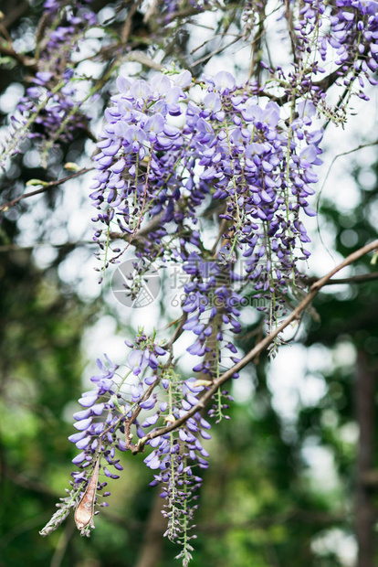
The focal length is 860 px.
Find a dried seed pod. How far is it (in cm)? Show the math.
Pixel: (88, 501)
Edges: (79, 529), (99, 457)
Size in pixels = √((99 - 79)² + (529 - 457)²) = 75 px
Physical size ≈ 8.5 cm
Depth = focal length × physical size / size in pixels = 860 × 8.5 / 75 = 97.5 cm
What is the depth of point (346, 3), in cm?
111.7
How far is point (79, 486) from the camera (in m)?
1.00
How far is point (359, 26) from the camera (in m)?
1.10
